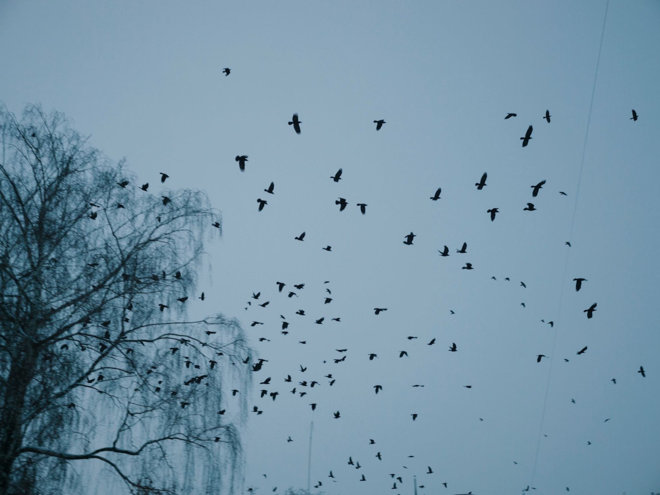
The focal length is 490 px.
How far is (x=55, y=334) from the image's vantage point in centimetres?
970

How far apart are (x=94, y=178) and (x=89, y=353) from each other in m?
3.97

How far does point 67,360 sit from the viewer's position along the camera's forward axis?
953cm

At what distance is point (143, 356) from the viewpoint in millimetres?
10827

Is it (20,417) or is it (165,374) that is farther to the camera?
(165,374)

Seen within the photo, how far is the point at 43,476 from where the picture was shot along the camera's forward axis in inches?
357

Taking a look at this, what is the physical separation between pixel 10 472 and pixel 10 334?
2460 millimetres

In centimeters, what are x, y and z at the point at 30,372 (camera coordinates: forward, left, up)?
(898, 543, -226)

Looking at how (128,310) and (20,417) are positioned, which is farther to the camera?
(128,310)

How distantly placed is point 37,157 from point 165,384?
5.71m

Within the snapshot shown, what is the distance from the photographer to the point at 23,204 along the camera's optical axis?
1030 cm

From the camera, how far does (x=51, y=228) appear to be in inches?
414

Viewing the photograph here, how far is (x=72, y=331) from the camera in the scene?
34.2ft

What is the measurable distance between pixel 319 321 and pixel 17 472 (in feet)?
36.1

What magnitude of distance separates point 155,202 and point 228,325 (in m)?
3.49

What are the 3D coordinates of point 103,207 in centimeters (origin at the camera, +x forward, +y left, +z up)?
(1132, 518, 91)

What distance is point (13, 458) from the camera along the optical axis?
8.85 metres

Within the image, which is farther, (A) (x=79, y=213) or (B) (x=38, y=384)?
(A) (x=79, y=213)

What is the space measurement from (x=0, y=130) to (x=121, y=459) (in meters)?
7.62

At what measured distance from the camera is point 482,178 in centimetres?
1309

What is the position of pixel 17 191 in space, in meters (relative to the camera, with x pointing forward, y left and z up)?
(10.45, 6.60, 1.18)
